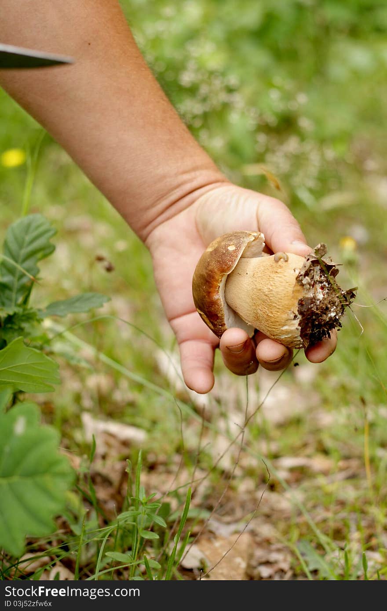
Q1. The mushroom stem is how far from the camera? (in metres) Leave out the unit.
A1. 0.505

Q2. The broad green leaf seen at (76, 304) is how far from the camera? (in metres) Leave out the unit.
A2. 0.538

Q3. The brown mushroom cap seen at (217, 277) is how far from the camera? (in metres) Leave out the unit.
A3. 0.511

